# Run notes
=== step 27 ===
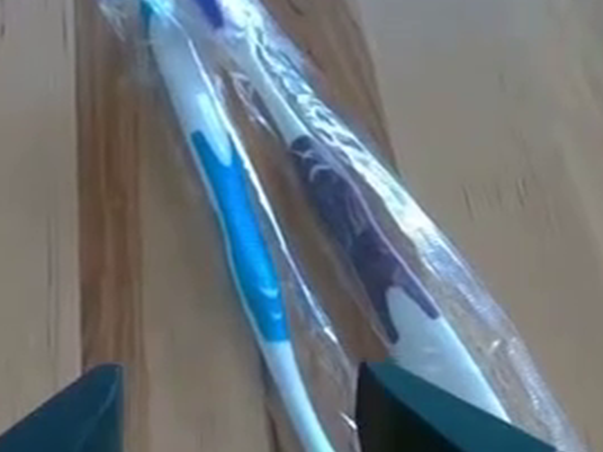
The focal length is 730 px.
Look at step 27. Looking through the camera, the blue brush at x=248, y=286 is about 18.0 cm away.
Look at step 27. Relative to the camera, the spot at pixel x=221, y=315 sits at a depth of 18.4 cm.
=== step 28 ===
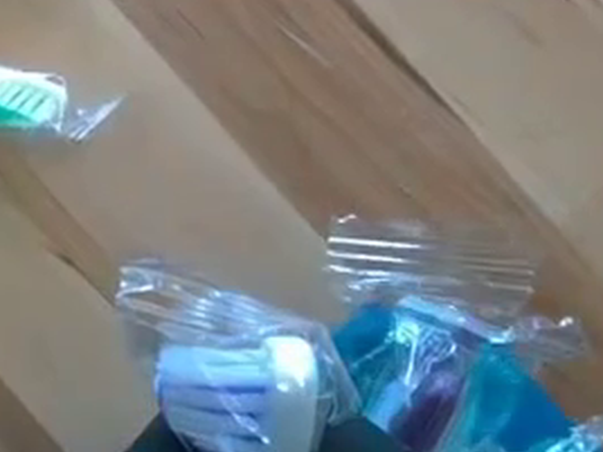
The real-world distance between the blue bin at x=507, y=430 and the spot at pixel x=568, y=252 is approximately 4.6 cm.
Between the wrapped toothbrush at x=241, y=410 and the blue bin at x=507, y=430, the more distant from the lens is the blue bin.
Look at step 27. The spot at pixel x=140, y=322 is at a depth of 18.2 cm.
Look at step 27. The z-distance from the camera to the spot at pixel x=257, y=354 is 17.9 cm.
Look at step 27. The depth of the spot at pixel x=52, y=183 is 20.0 cm.
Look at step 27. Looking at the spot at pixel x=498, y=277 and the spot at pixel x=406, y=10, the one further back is the spot at pixel x=406, y=10.
